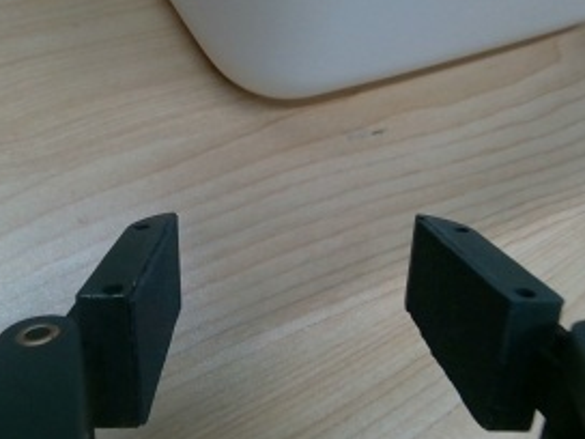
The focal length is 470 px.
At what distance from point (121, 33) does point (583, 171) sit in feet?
0.67

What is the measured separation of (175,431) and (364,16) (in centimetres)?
13.6

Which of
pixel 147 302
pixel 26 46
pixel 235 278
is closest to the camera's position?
pixel 147 302

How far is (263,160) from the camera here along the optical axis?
0.559ft

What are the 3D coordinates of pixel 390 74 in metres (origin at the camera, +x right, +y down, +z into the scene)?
(0.039, -0.059, 0.194)

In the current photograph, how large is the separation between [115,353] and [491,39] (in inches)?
8.10

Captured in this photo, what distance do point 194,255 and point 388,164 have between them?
0.09 m

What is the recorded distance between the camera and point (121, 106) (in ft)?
0.54

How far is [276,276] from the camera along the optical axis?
150mm

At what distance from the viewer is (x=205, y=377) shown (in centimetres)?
12.8

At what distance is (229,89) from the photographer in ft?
0.60

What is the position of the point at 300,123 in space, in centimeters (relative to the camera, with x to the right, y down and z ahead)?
(0.2, -3.7, 18.4)

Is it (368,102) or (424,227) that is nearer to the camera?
(424,227)

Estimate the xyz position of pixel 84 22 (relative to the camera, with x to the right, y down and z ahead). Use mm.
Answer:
(-82, -78, 179)

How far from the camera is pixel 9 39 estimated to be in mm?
165

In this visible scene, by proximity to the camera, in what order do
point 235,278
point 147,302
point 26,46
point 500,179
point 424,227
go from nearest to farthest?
point 147,302, point 424,227, point 235,278, point 26,46, point 500,179

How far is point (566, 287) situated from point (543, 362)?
12.2 cm

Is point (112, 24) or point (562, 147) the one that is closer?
point (112, 24)

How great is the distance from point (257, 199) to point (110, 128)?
57mm

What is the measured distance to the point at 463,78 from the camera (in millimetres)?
225

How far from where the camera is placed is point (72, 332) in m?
0.07

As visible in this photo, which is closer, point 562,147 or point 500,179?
point 500,179

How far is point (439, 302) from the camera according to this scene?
9.2 cm
